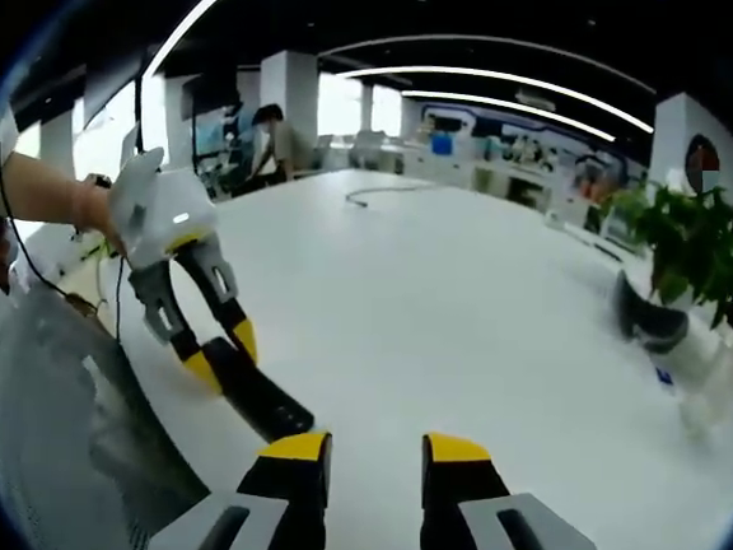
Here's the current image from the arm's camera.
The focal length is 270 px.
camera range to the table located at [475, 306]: 13.3 in.
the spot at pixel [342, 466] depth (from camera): 6.3 in.
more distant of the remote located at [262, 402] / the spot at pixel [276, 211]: The spot at pixel [276, 211].
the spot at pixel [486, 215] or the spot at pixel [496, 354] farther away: The spot at pixel [486, 215].
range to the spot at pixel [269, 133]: 83.3 in.
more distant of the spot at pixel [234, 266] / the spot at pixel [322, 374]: The spot at pixel [234, 266].
